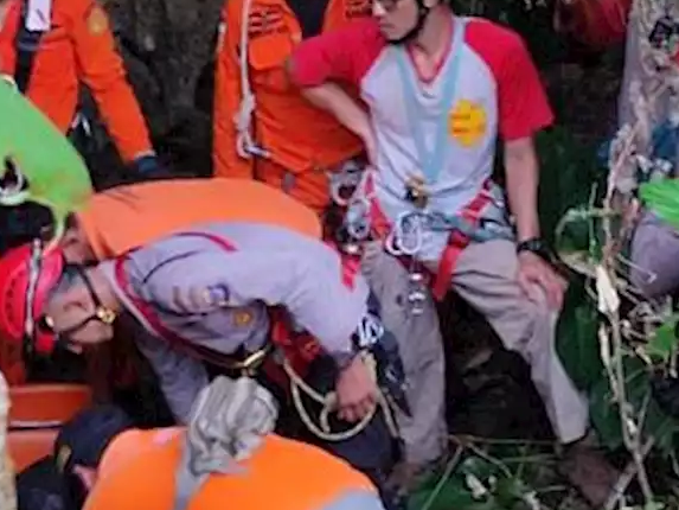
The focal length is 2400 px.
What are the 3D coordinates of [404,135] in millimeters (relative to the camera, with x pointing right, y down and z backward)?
(150, -274, -5542)

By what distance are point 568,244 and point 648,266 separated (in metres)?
0.53

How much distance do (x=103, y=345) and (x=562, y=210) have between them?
1.38 m

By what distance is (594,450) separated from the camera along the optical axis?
213 inches

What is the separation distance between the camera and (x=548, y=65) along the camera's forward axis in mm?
6889

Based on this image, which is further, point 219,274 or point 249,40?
point 249,40

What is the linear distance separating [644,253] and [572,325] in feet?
1.93

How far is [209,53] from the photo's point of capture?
7.20 m

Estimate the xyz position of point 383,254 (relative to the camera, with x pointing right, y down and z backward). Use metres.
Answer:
(0.10, 0.00, -5.43)

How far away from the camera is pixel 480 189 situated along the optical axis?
554 cm

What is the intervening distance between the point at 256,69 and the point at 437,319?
818 millimetres

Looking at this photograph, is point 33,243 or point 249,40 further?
point 249,40

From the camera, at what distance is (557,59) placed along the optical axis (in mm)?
6866

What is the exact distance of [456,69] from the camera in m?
5.55

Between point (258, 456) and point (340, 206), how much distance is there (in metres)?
1.59

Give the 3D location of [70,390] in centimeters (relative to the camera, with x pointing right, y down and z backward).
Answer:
(-58, 29, -513)

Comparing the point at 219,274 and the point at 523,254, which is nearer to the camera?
the point at 219,274

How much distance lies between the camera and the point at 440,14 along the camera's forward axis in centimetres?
558

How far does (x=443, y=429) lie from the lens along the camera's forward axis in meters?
5.48

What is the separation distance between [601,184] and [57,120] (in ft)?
4.34

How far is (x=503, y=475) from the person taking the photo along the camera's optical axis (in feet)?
17.8
